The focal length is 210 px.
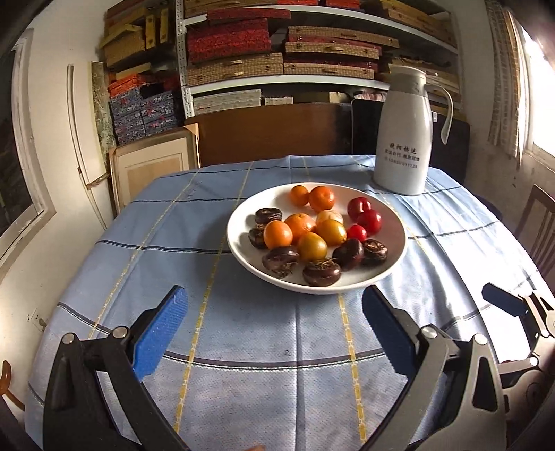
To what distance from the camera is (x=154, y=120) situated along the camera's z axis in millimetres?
1084

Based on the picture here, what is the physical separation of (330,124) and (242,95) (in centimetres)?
52.9

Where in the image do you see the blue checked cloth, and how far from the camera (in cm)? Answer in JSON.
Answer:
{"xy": [243, 329], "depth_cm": 20.4}

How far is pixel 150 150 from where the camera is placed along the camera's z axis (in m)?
1.051

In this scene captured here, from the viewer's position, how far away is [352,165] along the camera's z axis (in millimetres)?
564

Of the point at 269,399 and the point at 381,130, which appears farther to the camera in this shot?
the point at 381,130

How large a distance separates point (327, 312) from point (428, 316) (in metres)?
0.126

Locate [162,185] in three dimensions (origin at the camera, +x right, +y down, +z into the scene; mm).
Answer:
(-321, -121, 542)

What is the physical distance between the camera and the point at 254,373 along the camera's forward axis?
16.4 cm

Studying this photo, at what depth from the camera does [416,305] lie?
202 millimetres

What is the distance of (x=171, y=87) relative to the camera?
1043 millimetres

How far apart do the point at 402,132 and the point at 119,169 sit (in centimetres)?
146.1

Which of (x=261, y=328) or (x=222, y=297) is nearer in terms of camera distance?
(x=261, y=328)

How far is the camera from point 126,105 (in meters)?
0.991

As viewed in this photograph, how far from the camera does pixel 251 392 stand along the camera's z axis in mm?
147

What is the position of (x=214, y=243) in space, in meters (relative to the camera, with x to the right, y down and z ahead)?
(-0.094, 0.023, 0.326)

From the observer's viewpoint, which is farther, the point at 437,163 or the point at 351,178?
the point at 437,163

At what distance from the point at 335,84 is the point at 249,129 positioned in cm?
60.4
